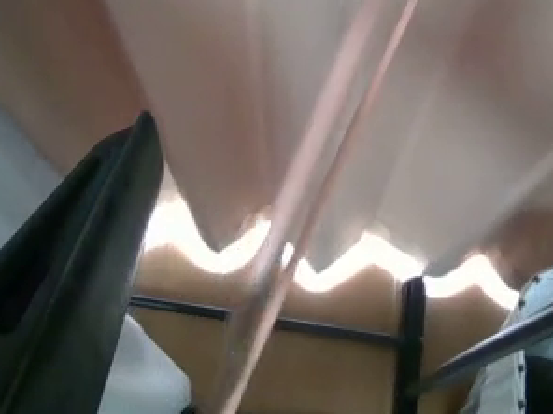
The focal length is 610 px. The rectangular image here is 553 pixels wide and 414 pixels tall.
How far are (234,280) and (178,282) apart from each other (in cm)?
9.2

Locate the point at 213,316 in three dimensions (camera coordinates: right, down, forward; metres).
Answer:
(-0.100, 0.178, 1.025)

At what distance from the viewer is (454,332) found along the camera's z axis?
3.476 feet

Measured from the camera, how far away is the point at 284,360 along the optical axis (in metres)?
1.055

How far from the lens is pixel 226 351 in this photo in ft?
3.326

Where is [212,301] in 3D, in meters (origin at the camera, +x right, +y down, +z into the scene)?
(-0.105, 0.155, 1.034)

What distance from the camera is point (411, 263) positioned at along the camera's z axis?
3.570ft

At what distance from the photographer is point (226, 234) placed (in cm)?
96.7

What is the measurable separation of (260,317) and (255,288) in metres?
0.050

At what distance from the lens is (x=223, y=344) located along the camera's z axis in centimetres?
101.8

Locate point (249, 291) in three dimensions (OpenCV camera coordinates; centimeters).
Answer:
(-4.3, 14.1, 103.6)

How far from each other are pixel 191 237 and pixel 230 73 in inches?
18.91

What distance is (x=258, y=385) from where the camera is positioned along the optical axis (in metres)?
1.045

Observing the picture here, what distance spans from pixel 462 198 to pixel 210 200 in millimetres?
344

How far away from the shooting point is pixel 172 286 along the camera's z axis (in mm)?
1039

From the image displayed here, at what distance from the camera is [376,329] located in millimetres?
1068

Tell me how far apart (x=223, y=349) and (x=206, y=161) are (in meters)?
0.386
